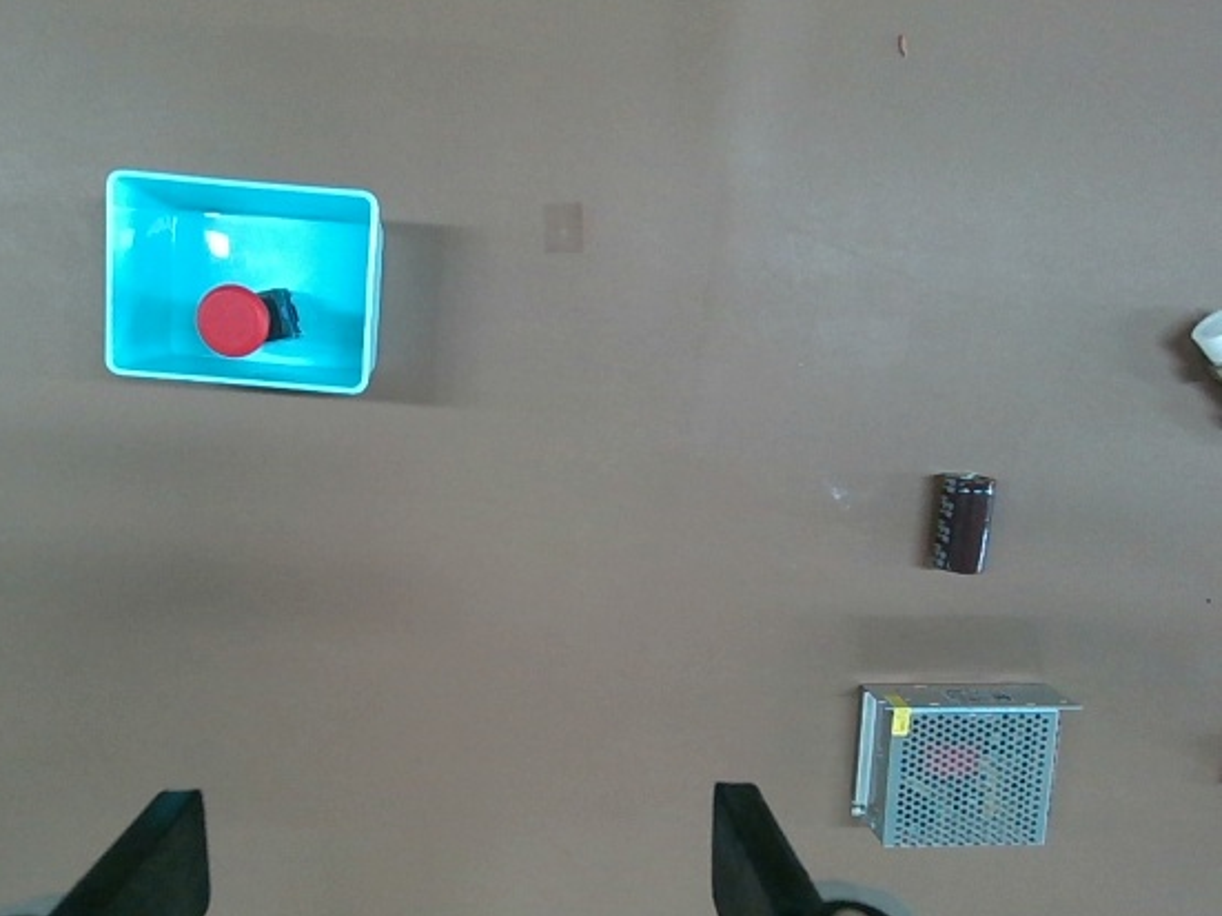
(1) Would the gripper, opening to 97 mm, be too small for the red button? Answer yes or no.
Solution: No
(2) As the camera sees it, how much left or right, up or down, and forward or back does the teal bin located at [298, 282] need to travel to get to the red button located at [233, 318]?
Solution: Left: 15 mm; down: 36 mm; back: 75 mm
